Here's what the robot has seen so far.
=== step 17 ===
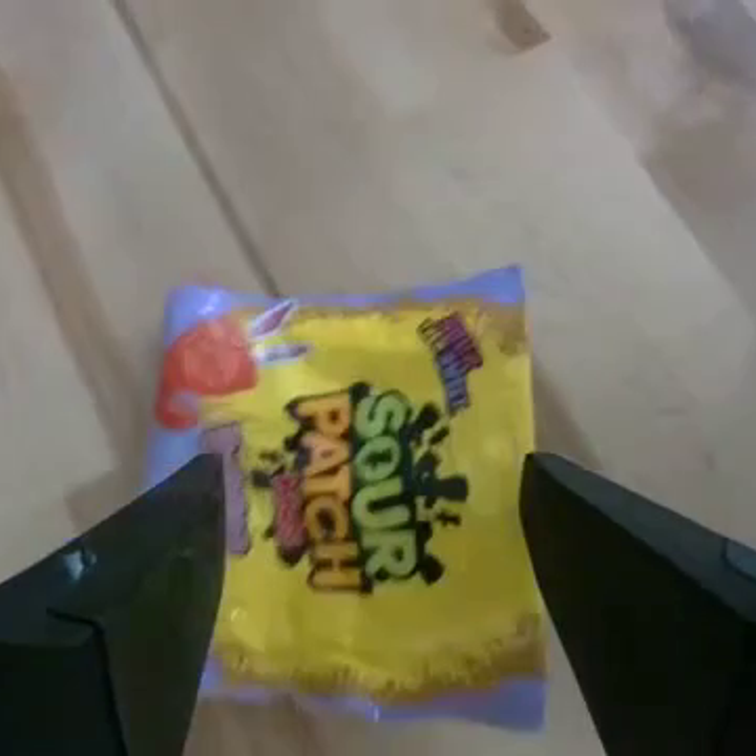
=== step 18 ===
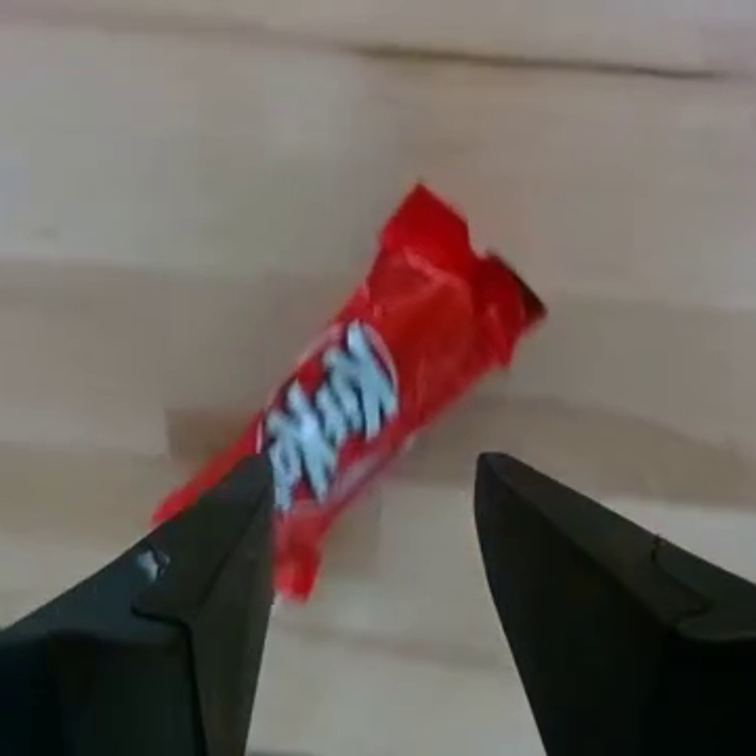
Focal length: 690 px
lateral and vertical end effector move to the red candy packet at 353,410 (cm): left: 0.6, up: 0.4
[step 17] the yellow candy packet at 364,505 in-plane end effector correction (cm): left: 0.4, down: 0.9
